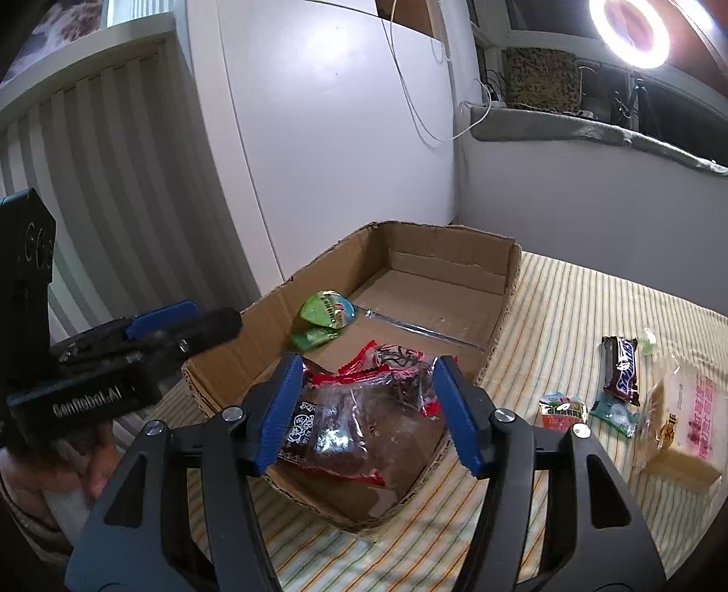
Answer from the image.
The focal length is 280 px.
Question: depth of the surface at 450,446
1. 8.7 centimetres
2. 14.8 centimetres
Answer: 2

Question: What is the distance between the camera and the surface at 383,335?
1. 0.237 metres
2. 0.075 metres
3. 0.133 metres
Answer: 1

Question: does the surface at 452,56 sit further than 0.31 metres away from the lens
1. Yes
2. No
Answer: 1

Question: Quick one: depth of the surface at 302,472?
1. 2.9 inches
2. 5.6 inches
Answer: 2

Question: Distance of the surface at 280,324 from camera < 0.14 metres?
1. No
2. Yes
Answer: 1

